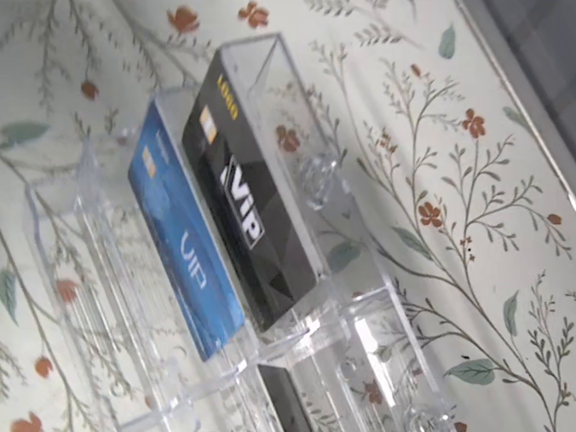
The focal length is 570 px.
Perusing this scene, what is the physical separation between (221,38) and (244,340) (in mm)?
188

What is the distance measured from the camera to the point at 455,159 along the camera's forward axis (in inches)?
14.00

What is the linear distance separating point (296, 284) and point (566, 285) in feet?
0.72

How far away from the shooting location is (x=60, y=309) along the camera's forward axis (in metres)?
0.27

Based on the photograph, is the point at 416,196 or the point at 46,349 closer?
the point at 46,349

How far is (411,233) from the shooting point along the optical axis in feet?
1.08

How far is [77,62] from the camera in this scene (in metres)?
0.32

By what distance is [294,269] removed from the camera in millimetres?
206

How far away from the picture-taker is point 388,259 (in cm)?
31.8

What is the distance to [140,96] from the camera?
324mm

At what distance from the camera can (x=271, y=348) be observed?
0.690 feet

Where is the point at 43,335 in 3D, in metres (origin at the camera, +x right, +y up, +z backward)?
(-0.100, -0.049, -0.269)

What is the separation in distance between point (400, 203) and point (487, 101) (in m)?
0.10

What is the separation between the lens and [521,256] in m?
0.34

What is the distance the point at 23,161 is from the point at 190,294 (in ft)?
0.35

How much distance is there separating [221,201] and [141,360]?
80mm

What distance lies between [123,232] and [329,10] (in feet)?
0.59

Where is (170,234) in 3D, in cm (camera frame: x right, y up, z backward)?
(-4.4, -0.9, -25.0)

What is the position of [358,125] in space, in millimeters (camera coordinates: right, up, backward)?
(44, 48, -349)
